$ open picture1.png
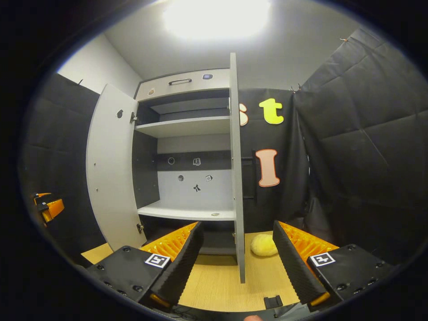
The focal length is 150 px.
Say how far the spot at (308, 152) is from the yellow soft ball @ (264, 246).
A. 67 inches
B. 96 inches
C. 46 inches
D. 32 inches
D

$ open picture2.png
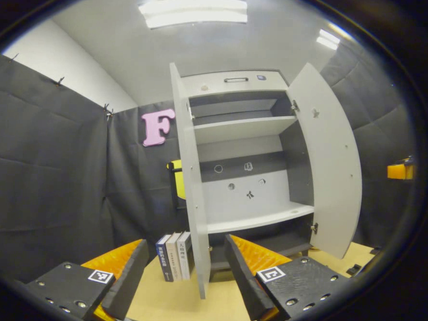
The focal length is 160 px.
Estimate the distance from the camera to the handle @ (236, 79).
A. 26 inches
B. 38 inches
A

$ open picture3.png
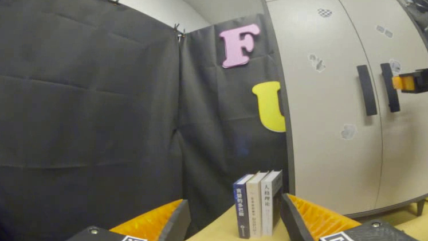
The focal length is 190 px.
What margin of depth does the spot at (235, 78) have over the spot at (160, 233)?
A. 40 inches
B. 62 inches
A

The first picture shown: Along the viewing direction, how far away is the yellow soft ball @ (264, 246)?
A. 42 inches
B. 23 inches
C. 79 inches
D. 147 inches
B

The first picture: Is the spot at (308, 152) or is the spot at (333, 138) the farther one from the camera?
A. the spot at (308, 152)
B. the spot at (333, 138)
A

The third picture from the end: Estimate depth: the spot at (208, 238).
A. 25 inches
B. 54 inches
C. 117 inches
A

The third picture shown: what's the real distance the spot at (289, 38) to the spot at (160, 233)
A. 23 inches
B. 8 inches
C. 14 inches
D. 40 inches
A

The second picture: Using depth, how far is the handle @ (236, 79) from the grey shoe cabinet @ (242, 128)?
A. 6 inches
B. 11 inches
B

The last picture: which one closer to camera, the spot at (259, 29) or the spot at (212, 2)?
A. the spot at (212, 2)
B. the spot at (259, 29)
B

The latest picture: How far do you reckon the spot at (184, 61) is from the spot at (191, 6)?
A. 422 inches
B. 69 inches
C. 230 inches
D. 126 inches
B

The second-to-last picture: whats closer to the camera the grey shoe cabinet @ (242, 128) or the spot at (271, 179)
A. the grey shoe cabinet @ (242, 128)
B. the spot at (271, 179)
A

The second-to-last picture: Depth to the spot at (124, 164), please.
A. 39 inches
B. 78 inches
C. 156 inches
A

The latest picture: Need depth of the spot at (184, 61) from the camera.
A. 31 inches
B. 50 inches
B

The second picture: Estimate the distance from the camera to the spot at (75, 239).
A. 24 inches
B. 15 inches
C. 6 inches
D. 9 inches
A

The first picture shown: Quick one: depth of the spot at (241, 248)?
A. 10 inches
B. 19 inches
A

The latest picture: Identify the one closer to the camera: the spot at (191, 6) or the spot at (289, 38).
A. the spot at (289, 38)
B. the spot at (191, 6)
A

